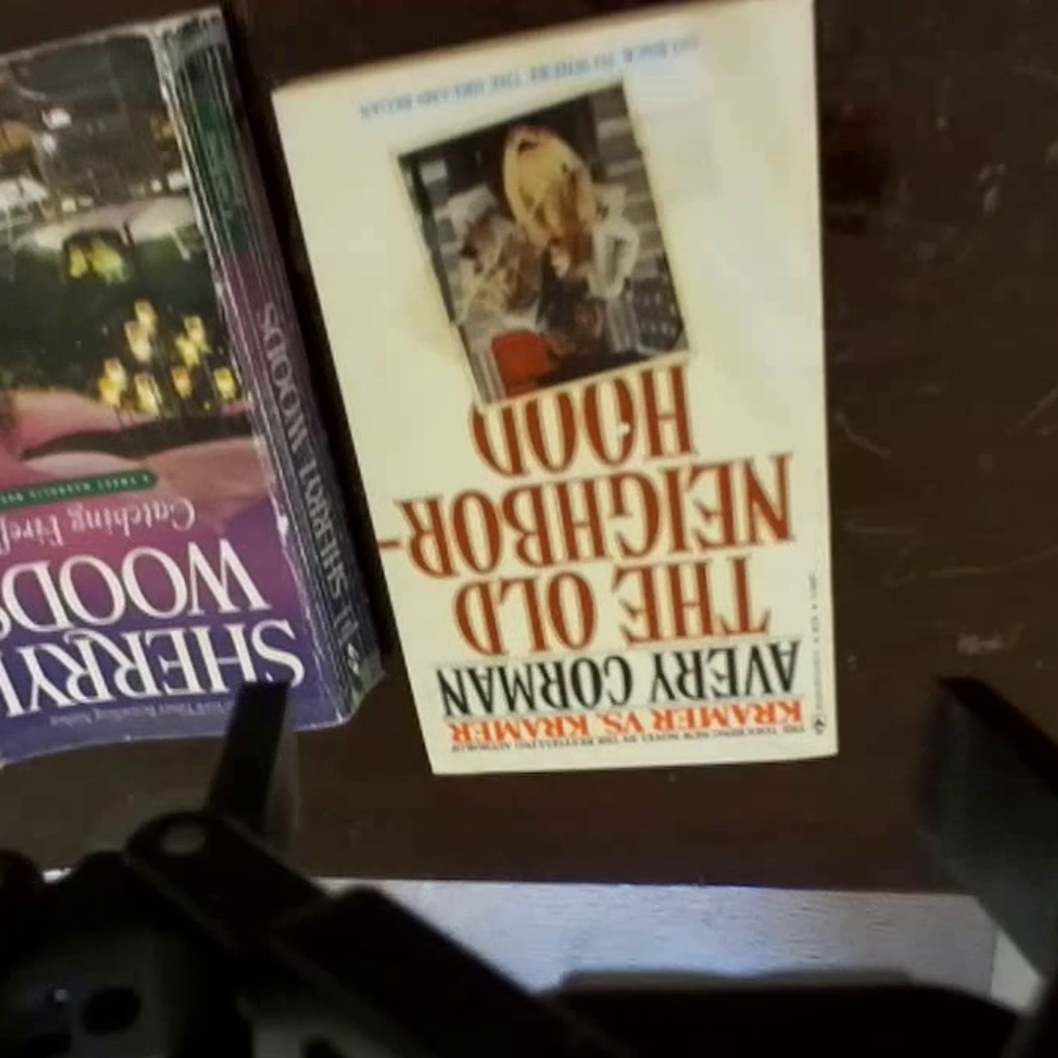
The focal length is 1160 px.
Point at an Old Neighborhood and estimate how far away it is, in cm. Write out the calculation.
Location: (568, 394)
Edges: (341, 397), (823, 379)
Size in the image = sqrt((823 - 341)^2 + (397 - 379)^2) = 482 px
Physical size: about 10.8 cm
Distance from the camera = focal length * physical size / size in the image = 1160 * 10.8 / 482 = 26.0 cm
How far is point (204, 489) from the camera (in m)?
0.280
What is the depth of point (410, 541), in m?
0.289
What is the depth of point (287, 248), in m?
0.270
